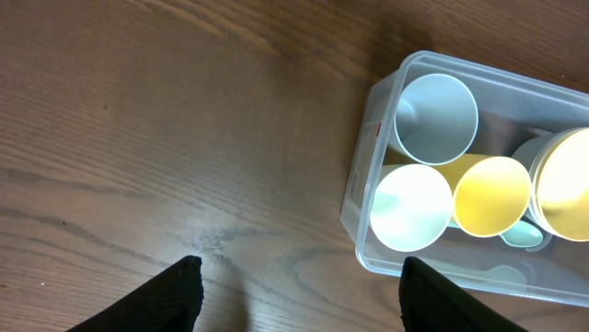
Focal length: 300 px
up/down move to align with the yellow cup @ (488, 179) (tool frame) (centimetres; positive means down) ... +6.1
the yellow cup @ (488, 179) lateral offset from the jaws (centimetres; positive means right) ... +17.7
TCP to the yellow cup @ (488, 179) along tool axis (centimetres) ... 17.3
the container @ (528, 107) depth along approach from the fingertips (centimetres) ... 22.7
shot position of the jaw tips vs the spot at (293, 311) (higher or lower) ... higher
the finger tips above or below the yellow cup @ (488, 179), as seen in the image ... below
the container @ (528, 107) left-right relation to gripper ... right
